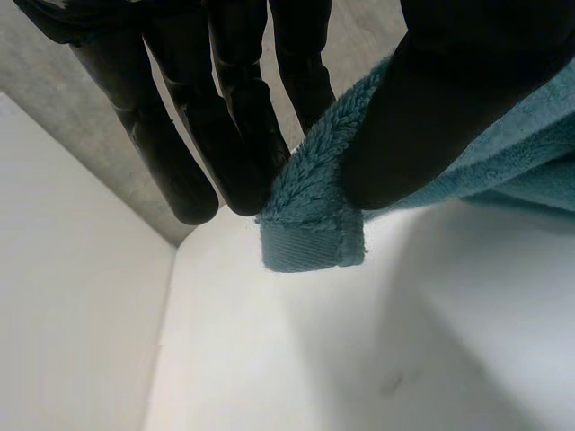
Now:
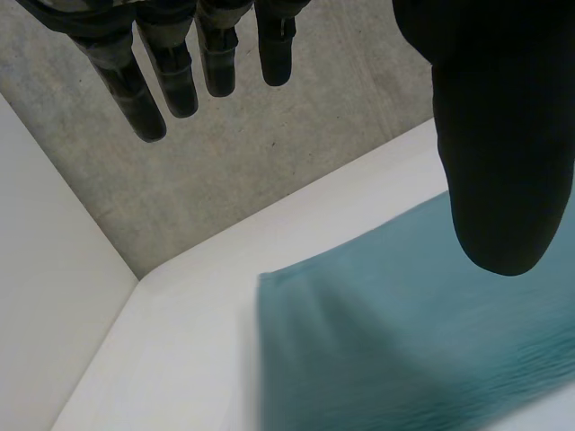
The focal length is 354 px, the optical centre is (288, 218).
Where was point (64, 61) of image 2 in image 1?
[63, 60]
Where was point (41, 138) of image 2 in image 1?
[60, 138]
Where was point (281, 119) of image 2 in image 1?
[275, 78]
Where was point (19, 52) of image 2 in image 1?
[20, 59]
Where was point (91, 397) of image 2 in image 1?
[175, 343]
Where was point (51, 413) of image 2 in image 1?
[148, 360]
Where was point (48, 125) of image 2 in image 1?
[63, 124]
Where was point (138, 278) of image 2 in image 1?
[176, 247]
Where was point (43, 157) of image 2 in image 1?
[67, 155]
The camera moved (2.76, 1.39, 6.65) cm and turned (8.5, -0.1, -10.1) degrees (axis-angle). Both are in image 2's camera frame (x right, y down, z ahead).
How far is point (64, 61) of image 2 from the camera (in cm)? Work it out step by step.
Same point in image 1: (63, 60)
Lens distortion: small
Corrected for the turn = (63, 60) rotated by (-8.5, 0.1, 10.1) degrees = (102, 85)
Parallax in x = 102 − 64 = 38 px
Pixels from centre = 102 − 288 = -186 px
Depth = (focal length × move right − pixels from centre × move ahead) / parallax = (354 × 2.76 − (-186) × 6.65) / 38 = (977.04 − (-1236.9)) / 38 = 2213.94 / 38 = 58.3 cm
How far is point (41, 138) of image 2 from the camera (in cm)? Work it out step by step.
Same point in image 1: (60, 138)
Lens distortion: small
Corrected for the turn = (60, 138) rotated by (-8.5, 0.1, 10.1) degrees = (80, 154)
Parallax in x = 80 − 41 = 39 px
Pixels from centre = 80 − 288 = -208 px
Depth = (focal length × move right − pixels from centre × move ahead) / parallax = (354 × 2.76 − (-208) × 6.65) / 39 = (977.04 − (-1383.2)) / 39 = 2360.24 / 39 = 60.5 cm
